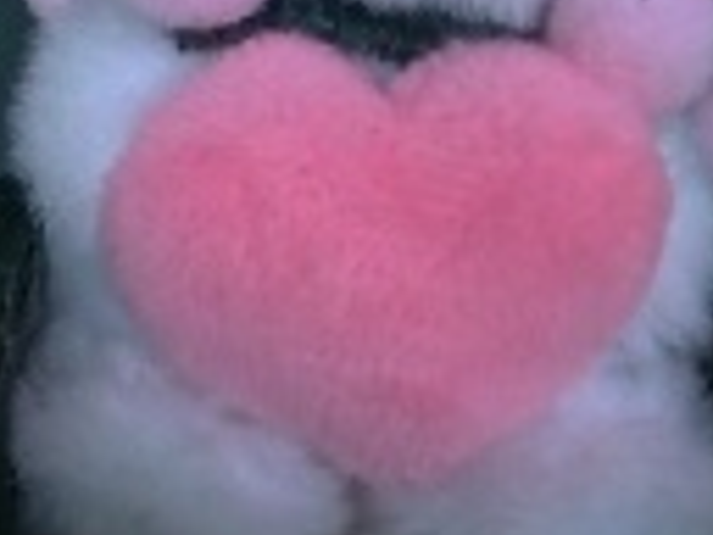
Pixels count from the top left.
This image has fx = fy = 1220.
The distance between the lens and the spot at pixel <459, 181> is 0.068 metres.
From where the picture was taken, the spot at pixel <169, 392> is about 0.075 metres away.
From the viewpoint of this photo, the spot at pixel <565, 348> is 0.072 metres away.
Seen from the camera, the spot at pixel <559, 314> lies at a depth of 0.071 metres.
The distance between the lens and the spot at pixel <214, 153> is 0.068 metres.
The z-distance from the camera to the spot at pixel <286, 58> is 0.070 metres.
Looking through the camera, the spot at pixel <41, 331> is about 0.083 metres away.
